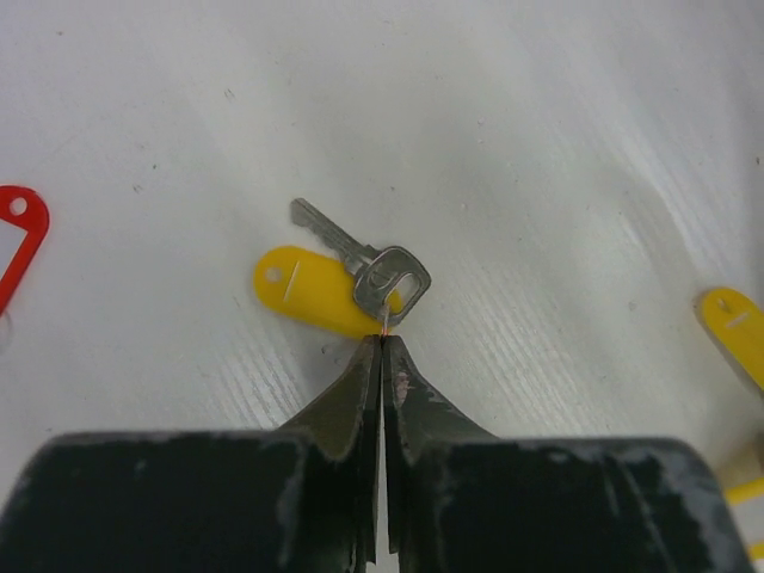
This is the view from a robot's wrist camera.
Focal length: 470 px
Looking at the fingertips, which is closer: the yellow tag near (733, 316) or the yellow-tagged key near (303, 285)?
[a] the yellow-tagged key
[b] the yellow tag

[a]

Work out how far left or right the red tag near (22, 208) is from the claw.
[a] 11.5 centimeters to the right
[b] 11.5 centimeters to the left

[b]

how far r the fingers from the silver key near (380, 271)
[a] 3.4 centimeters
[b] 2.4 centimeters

[b]

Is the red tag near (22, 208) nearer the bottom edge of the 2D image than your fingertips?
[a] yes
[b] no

[b]

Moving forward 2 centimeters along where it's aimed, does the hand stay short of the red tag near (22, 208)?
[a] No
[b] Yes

[b]

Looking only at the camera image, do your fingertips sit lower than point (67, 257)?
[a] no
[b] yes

[b]

